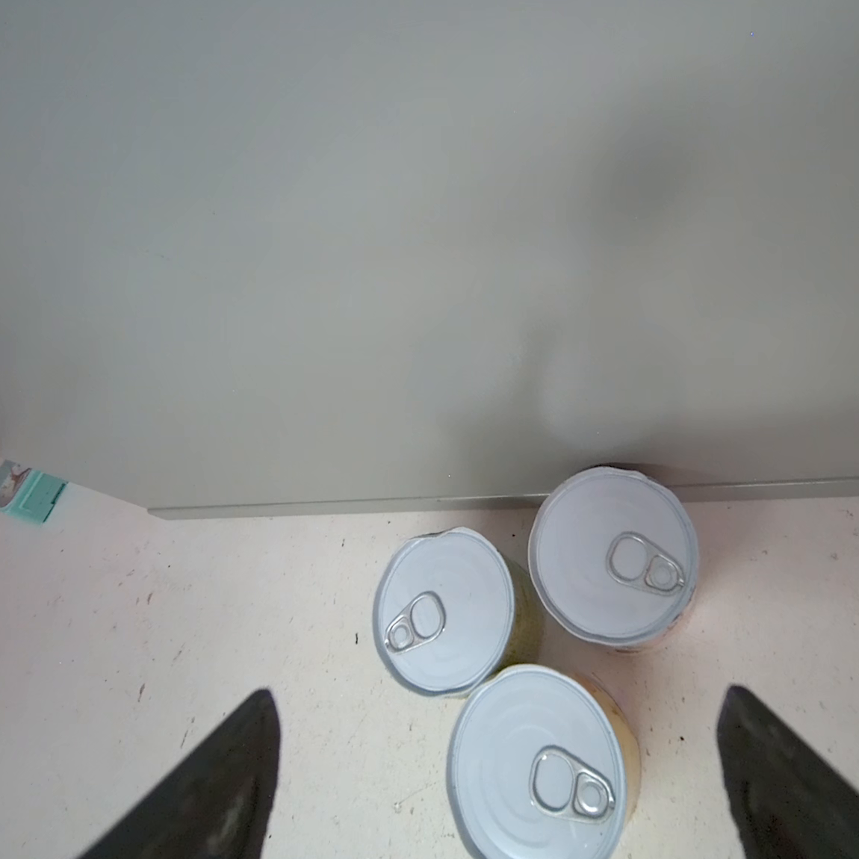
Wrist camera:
> Relative to the gripper, how far over to the left or right is the frontmost can at <541, 777>? In cm, please. Answer in a sentence.
I'd say 2.3 cm to the right.
> How far away along the pointing direction is the frontmost can at <541, 777> from the gripper fingertips? In cm, please. Answer in a sentence.
I'd say 5.9 cm.
